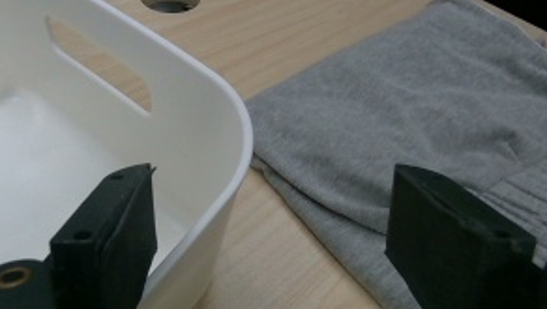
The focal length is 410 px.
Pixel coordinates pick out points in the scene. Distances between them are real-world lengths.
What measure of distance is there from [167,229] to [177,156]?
0.042 metres

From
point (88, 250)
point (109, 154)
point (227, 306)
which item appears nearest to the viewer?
point (88, 250)

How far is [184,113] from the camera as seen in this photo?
0.159 metres

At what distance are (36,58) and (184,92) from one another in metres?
0.113

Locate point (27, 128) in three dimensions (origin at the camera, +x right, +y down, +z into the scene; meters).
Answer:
(-0.142, -0.015, 0.223)

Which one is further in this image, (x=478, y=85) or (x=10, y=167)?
(x=478, y=85)

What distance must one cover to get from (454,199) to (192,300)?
4.75 inches

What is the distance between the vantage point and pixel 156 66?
0.152 m

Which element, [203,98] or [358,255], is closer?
[203,98]

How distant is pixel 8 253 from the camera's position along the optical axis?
177 millimetres

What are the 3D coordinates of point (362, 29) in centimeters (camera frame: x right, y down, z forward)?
(7.5, -10.7, 35.7)

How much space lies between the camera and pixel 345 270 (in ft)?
0.674

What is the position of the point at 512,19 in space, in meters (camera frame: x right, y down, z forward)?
(0.223, -0.127, 0.401)

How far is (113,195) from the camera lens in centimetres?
7.9

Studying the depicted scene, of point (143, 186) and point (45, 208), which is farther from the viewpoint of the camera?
point (45, 208)

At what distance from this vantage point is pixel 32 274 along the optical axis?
0.201 ft

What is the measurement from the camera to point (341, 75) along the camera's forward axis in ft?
0.887

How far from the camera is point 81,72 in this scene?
192 mm

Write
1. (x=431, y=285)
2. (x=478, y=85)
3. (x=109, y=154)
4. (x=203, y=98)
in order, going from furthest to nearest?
(x=478, y=85) > (x=109, y=154) > (x=203, y=98) > (x=431, y=285)

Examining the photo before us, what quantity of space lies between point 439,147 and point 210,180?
0.462 feet

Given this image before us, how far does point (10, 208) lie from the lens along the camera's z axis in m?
0.190

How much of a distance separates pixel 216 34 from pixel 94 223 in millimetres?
273

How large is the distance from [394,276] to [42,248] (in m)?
0.165
